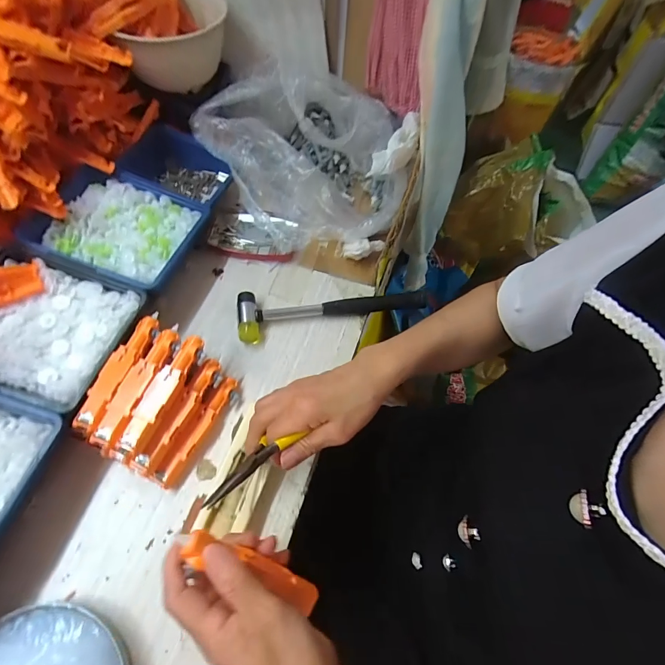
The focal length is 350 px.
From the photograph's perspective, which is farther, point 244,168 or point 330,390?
point 244,168

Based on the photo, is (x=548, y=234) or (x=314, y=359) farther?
(x=548, y=234)

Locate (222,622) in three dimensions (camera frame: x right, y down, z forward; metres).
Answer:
(-0.065, 0.170, 0.197)

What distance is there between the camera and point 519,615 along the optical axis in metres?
0.296

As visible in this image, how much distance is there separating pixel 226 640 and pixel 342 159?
578mm

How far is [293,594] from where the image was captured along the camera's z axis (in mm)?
254

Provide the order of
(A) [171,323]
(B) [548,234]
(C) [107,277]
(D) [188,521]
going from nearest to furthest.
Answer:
(D) [188,521] → (C) [107,277] → (A) [171,323] → (B) [548,234]

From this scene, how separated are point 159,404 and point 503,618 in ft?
1.148

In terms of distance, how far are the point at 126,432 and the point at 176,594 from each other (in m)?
0.148

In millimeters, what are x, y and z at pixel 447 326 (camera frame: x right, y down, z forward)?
(107, -4, 340)

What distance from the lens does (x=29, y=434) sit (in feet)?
0.966

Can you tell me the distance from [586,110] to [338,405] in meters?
2.356

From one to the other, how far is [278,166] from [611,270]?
0.368 meters

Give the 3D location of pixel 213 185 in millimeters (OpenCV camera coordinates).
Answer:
(-176, -215, 518)

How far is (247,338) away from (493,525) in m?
0.321

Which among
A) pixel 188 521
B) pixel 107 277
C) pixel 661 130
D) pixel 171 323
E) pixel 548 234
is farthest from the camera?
pixel 661 130

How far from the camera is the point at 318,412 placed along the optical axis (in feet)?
0.879

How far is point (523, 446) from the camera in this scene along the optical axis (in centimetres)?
36.7

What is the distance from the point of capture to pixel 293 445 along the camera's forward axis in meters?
0.275

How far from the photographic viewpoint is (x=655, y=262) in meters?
0.201

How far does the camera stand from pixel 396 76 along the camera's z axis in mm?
503

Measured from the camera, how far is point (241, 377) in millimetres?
391

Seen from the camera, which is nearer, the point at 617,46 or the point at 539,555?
the point at 539,555
